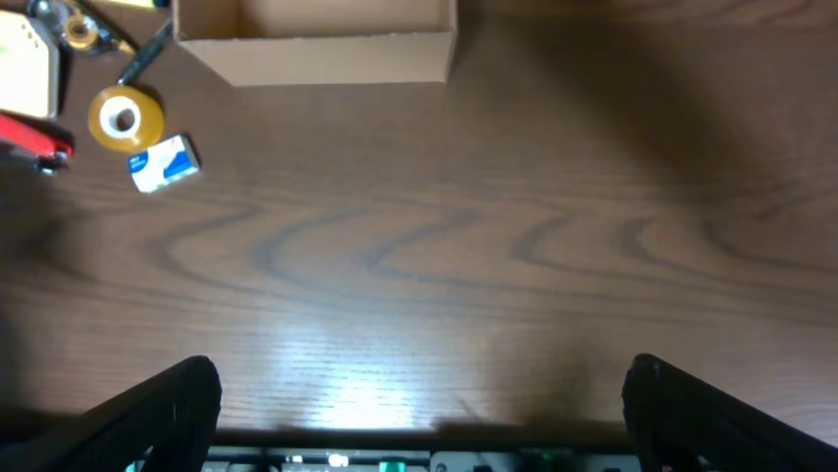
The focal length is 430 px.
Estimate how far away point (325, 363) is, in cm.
38.5
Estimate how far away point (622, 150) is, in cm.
38.5
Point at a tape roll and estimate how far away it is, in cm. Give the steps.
Pixel: (126, 123)
Edges: (116, 150), (136, 90)
Apparent size = sqrt((136 - 116)**2 + (150 - 90)**2) = 63 px
Real size ~ 5.4 cm
Depth = focal length * real size / apparent size = 430 * 5.4 / 63 = 36.9 cm
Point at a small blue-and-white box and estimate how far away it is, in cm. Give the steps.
Pixel: (164, 163)
Edges: (132, 178), (192, 151)
Apparent size = sqrt((192 - 132)**2 + (178 - 151)**2) = 66 px
Real size ~ 5.7 cm
Depth = focal length * real size / apparent size = 430 * 5.7 / 66 = 37.1 cm
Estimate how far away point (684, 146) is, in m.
0.386
